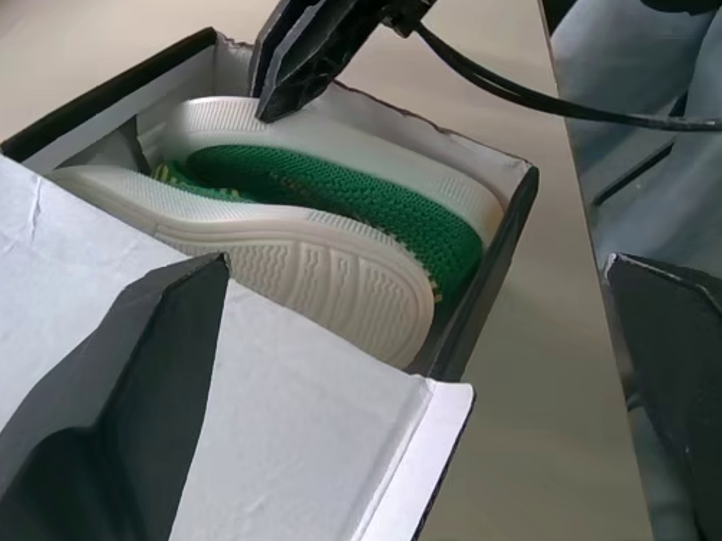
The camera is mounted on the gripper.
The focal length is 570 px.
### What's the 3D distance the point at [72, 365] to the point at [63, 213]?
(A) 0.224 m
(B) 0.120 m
B

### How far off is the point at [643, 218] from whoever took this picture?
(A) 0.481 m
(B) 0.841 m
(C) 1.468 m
B

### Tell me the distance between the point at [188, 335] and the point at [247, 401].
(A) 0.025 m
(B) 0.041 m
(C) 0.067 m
C

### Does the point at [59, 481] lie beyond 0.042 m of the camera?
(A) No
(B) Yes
B

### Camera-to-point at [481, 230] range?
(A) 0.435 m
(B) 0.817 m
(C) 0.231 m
C

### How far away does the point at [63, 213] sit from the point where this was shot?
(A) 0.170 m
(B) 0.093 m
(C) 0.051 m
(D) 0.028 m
A

